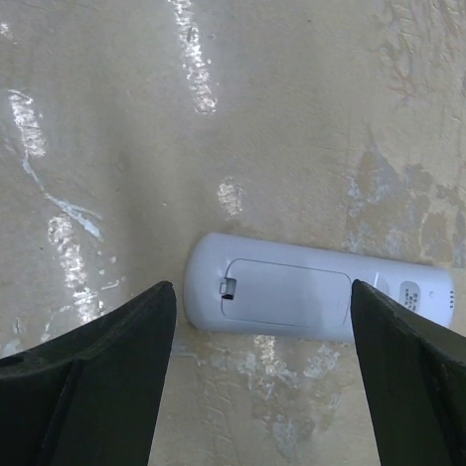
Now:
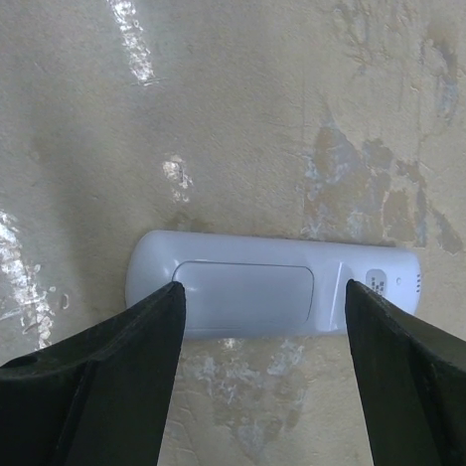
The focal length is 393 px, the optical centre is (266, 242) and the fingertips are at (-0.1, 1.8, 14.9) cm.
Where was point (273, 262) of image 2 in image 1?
[313, 268]
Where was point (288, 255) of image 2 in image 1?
[327, 262]
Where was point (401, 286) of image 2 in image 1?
[435, 300]
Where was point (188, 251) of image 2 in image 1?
[238, 252]
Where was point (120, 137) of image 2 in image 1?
[189, 154]
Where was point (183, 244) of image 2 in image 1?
[234, 246]
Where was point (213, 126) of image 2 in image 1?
[267, 147]
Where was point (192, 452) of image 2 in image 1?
[229, 441]
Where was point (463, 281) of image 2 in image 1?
out of view
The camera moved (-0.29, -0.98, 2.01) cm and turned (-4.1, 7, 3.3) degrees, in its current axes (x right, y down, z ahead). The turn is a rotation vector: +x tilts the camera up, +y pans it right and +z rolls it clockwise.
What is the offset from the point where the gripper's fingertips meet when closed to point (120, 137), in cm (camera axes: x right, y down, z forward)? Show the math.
In image 1: (189, 154)
Lens distortion: small
Corrected for the turn = (189, 154) rotated by (4.1, -7, -3.3) degrees = (130, 127)
Disparity in x = 130 − 120 = 10 px
Pixels from centre = 130 − 266 = -136 px
Depth = (focal length × move right − pixels from centre × move ahead) ÷ disparity = (393 × (-0.29) − (-136) × 2.01) ÷ 10 = (-113.97 − (-273.36)) ÷ 10 = 159.39 ÷ 10 = 15.9 cm
Right of the camera = (x − centre x) × depth ÷ focal length = (120 − 266) × 15.9 ÷ 393 = -5.9 cm
Down from the camera = (y − centre y) × depth ÷ focal length = (137 − 242) × 15.9 ÷ 393 = -4.2 cm
Offset = (right, down, depth) − fingertips = (-5.9, -4.2, 15.9) − (-0.1, 1.8, 14.9) = (-5.8, -6.0, 1.0) cm
If I closed now, would that point be between the fingertips? no
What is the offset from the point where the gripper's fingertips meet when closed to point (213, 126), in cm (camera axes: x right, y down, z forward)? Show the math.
In image 1: (267, 147)
Lens distortion: small
Corrected for the turn = (267, 147) rotated by (4.1, -7, -3.3) degrees = (212, 117)
Disparity in y = 117 − 126 = -9 px, too small to triangulate
Estimated depth ≈ 16.8 cm
Right of the camera = (x − centre x) × depth ÷ focal length = (213 − 266) × 16.8 ÷ 393 = -2.3 cm
Down from the camera = (y − centre y) × depth ÷ focal length = (126 − 242) × 16.8 ÷ 393 = -5.0 cm
Offset = (right, down, depth) − fingertips = (-2.3, -5.0, 16.8) − (-0.1, 1.8, 14.9) = (-2.2, -6.8, 1.9) cm
If I closed now, would that point be between the fingertips? no
